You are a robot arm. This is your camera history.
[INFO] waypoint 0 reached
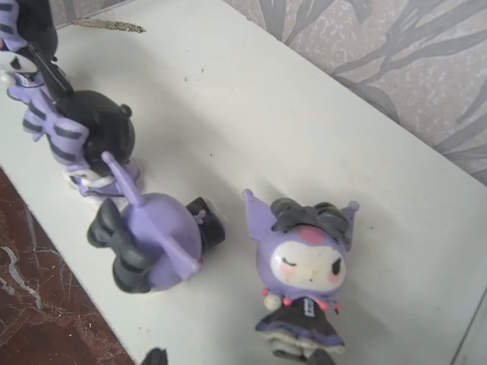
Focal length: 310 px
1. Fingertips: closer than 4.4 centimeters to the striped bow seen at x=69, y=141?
Nope
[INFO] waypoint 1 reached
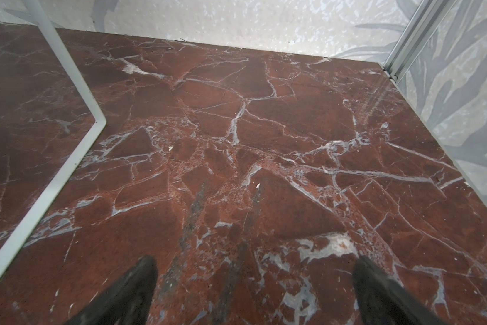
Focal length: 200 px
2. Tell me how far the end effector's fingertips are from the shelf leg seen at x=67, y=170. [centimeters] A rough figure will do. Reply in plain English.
Around 20 centimeters, I'd say.
